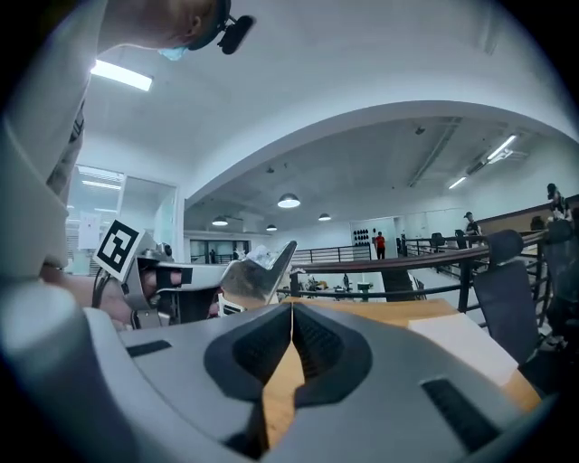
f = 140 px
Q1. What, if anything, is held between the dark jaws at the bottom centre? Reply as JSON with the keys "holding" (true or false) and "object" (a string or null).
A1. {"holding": false, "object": null}

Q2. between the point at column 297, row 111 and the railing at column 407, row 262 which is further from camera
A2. The point at column 297, row 111.

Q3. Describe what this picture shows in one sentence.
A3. A fisheye view over a gripper's dark jaws shows a wooden surface, a person leaning in on the left beside a black-and-white square marker, and a large bright room with a railing and a few people in the background.

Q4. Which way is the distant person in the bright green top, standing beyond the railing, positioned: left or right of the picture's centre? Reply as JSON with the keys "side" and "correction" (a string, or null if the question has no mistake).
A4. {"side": "right", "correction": "The distant person's top is red, not bright green."}

